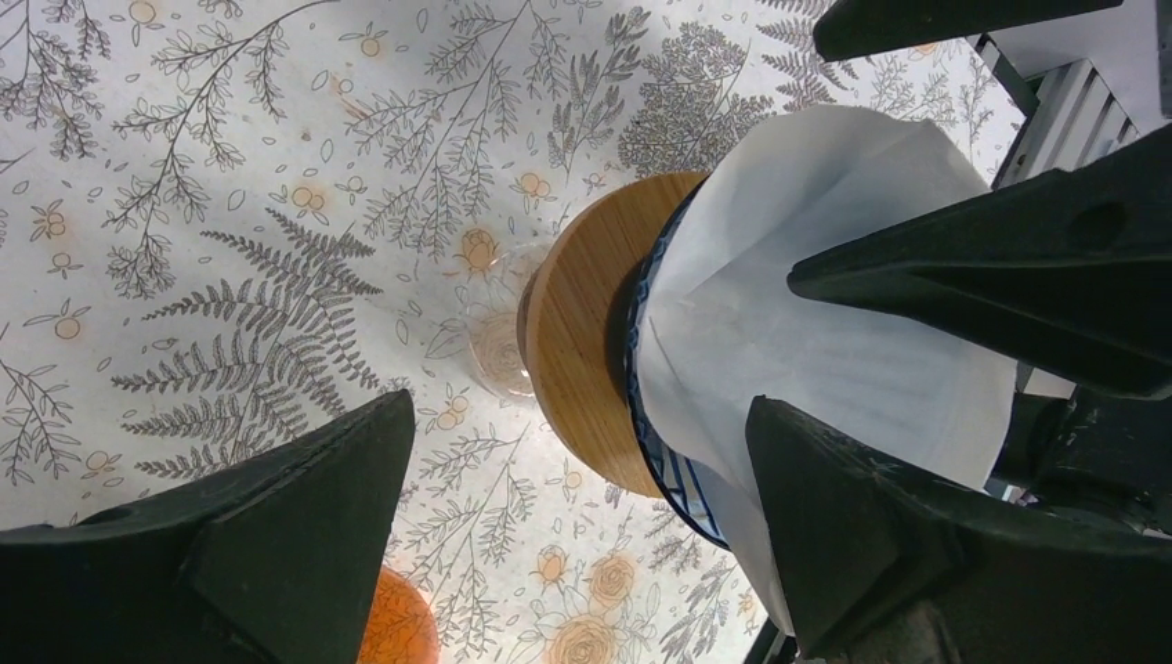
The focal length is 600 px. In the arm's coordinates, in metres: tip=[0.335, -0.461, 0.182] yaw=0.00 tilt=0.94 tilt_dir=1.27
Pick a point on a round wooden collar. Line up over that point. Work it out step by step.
Round wooden collar: pixel (600, 249)
Spot straight below the gripper: (551, 404)
Offset right in the picture ≈ 0.013 m
Offset up in the picture ≈ 0.044 m
Picture right, in the arm's axes = (cos(yaw), sin(yaw)) = (cos(0.00), sin(0.00)) = (1.000, 0.000)
Picture up, in the arm's axes = (-sin(yaw), cos(yaw)) = (0.000, 1.000)
Move = offset right × picture right + offset up × picture up = 0.013 × (1.000, 0.000) + 0.044 × (0.000, 1.000) = (0.013, 0.044) m
Goal = tip + move = (0.335, -0.461) + (0.013, 0.044) = (0.348, -0.417) m
Distance to move = √(0.013² + 0.044²) = 0.046 m
Lined up already (within 0.02 m)? 0.046 ≥ 0.02, so no
